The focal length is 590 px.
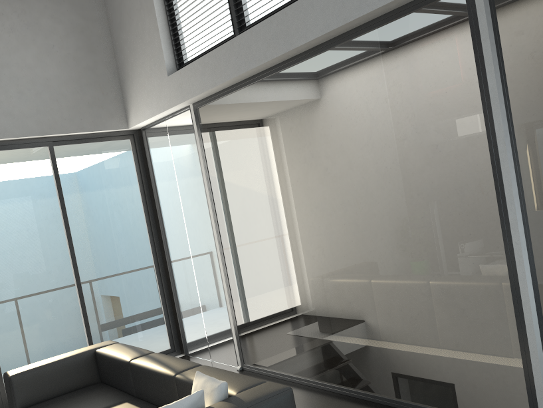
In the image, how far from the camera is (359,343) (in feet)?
14.6

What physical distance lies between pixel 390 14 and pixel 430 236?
1.43 metres

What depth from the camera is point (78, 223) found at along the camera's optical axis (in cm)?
652

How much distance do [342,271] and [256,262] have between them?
3.79 feet

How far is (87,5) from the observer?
21.9ft

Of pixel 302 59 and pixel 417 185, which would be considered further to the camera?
pixel 302 59

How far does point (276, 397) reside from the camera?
3.08 meters

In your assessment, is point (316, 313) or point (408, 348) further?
point (316, 313)

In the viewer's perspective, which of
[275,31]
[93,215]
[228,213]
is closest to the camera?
[275,31]

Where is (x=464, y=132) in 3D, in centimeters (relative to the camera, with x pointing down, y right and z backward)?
(-42, 114, -343)

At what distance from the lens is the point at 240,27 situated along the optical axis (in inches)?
198

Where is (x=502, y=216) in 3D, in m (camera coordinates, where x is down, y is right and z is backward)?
(0.07, 1.32, -3.30)

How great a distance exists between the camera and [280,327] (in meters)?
5.28

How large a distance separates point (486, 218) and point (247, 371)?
3278 millimetres

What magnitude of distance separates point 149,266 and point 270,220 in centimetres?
236

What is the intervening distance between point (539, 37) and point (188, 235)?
4060 mm

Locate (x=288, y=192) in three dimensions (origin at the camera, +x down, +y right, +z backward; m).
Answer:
(-0.10, 0.14, -4.88)

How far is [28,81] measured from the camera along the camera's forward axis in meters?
6.23

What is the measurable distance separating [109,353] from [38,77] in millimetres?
3140

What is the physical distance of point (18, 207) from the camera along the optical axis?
6.15 m

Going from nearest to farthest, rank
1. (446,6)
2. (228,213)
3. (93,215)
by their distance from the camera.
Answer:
(446,6), (228,213), (93,215)

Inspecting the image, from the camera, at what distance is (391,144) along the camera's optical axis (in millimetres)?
3900

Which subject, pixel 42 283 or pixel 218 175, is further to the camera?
pixel 42 283
